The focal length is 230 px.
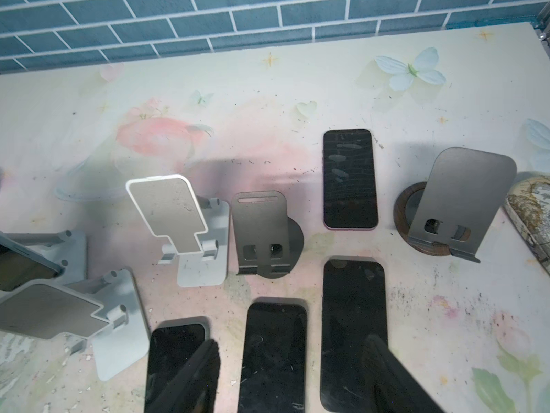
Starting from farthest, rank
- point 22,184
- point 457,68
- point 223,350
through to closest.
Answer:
point 22,184
point 457,68
point 223,350

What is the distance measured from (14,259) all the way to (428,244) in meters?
0.449

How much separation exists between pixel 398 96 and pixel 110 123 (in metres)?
0.512

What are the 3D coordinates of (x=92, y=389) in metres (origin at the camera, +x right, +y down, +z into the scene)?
(-0.216, 0.203, 0.281)

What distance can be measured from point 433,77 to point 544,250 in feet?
0.938

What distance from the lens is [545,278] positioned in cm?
24.4

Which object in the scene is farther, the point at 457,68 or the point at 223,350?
the point at 457,68

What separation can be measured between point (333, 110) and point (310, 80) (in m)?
0.078

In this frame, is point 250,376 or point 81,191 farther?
point 81,191

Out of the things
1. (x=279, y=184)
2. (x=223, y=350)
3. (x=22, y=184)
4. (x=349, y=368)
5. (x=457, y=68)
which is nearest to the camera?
(x=349, y=368)

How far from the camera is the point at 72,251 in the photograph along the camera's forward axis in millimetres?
348

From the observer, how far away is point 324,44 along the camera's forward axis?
17.75 inches

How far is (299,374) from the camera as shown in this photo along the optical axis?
24.4 cm

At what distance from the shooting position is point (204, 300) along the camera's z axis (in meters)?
0.299

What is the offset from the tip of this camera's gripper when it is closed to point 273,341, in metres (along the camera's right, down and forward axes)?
(-0.006, 0.090, 0.167)

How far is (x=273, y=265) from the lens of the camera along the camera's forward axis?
255mm

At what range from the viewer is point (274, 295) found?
0.940 ft

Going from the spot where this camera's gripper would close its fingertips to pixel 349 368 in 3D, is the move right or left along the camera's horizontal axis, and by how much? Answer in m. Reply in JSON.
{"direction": "right", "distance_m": 0.075}

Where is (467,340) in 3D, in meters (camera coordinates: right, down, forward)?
(0.209, 0.136, 0.235)

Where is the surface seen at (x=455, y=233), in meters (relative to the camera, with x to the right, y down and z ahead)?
(0.196, 0.027, 0.240)

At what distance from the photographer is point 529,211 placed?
24.9 cm

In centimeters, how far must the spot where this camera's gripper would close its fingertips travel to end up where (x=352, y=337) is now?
19.4

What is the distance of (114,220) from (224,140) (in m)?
0.204

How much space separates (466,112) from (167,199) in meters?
0.435

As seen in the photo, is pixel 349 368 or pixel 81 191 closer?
pixel 349 368

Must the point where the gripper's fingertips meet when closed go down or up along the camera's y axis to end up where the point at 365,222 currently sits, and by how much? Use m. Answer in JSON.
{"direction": "up", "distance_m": 0.034}

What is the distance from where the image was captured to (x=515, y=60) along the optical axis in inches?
14.56
